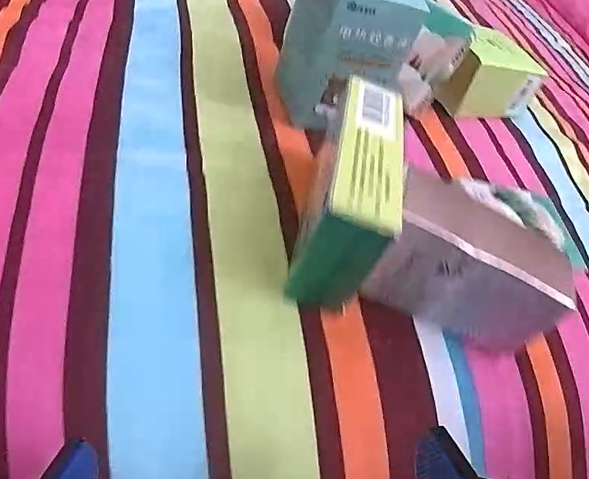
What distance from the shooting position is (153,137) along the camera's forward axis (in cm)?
21.1

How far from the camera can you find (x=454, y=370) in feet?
0.583

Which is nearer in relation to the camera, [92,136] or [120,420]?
[120,420]

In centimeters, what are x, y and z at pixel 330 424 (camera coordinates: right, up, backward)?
(1.3, -6.2, -15.2)

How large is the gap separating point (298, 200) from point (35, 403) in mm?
135

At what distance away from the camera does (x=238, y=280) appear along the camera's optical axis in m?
0.175

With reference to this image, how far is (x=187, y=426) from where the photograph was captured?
13.9cm

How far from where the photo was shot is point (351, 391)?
0.528 feet

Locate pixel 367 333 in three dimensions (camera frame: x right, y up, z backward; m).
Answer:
(0.028, -0.035, -0.176)

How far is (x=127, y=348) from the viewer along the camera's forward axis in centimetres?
14.7

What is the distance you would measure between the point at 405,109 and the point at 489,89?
0.231 feet

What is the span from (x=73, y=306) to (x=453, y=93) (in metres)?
0.257

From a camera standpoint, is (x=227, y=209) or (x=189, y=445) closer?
(x=189, y=445)

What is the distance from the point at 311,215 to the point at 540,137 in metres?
0.257

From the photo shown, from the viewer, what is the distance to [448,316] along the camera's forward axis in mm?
182

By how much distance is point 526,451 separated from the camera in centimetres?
16.8

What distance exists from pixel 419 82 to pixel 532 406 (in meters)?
0.186

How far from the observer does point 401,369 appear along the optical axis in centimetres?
17.1

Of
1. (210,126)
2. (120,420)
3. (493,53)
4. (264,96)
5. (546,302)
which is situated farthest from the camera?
(493,53)

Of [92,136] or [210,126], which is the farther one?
[210,126]

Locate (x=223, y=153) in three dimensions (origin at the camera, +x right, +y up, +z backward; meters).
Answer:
(-0.032, 0.040, -0.216)

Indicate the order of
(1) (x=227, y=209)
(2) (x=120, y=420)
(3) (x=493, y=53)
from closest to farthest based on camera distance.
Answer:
(2) (x=120, y=420) → (1) (x=227, y=209) → (3) (x=493, y=53)

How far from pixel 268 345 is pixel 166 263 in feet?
0.159
